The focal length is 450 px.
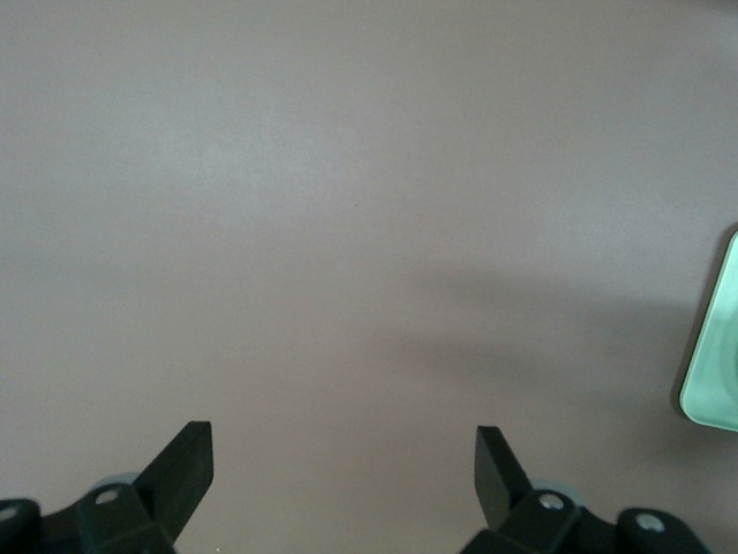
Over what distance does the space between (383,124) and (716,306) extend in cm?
47.6

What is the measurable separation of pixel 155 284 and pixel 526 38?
54.6 cm

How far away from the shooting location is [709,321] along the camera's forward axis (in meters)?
0.560

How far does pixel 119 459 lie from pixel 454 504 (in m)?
0.460

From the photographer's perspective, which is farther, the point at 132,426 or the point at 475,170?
the point at 132,426

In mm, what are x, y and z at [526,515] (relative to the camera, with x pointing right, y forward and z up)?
(36, 102, -54)

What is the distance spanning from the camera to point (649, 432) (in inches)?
23.09

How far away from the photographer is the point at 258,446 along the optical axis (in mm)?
596

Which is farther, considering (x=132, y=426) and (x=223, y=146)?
(x=132, y=426)

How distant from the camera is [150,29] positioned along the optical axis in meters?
0.527

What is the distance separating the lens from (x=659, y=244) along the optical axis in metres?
0.554

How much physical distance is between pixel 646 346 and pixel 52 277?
30.28 inches

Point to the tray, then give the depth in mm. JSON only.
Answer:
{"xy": [715, 359], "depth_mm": 567}

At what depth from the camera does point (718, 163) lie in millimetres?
540

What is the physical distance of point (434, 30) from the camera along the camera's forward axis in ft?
1.719

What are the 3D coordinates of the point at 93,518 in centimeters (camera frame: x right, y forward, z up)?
(-6.2, 9.8, -5.2)

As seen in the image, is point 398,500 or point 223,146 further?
point 398,500

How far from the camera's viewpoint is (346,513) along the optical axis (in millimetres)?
608
